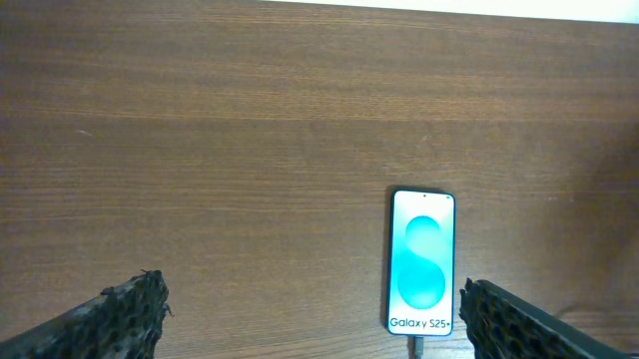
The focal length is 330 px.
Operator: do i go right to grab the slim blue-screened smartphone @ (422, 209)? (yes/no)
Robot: yes
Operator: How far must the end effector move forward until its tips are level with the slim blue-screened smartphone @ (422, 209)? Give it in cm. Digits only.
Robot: 24.8
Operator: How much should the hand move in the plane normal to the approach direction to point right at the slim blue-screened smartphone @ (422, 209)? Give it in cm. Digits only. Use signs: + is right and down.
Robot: [11.8, 12.2]
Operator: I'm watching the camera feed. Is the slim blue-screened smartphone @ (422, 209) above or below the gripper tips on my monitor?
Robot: above
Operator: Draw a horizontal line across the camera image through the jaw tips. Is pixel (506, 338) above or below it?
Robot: below
